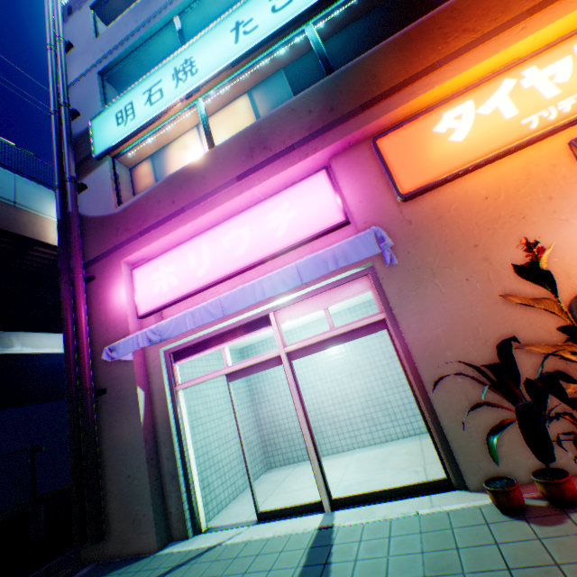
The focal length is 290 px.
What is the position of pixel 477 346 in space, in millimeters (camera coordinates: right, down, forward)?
(2536, 781, 3873)

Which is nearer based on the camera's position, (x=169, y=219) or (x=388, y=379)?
(x=169, y=219)

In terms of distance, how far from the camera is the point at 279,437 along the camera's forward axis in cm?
770

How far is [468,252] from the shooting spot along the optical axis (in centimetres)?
412

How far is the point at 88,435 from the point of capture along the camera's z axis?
5.25m

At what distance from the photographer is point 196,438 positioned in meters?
5.83

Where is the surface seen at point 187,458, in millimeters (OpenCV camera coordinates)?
(-1850, 3099, 5262)

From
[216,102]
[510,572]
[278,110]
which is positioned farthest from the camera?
[216,102]

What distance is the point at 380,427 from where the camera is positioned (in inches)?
271

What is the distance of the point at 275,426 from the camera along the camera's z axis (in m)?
7.79

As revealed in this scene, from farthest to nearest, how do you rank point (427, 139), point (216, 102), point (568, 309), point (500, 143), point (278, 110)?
point (216, 102)
point (278, 110)
point (427, 139)
point (500, 143)
point (568, 309)

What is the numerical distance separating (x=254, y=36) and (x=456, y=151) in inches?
190

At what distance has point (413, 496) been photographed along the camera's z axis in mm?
3920

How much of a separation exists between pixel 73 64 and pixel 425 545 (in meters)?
13.6

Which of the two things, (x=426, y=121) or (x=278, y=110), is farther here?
(x=278, y=110)

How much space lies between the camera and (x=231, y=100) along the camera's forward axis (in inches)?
269

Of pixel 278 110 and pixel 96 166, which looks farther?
pixel 96 166

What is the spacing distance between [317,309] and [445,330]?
1941 millimetres

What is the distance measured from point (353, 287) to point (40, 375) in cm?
3319

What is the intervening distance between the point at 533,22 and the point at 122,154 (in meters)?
8.28

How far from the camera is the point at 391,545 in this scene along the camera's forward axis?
3066mm

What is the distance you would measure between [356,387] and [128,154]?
826cm

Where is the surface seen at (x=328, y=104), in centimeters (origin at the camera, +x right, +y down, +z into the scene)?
(71, -328, 512)
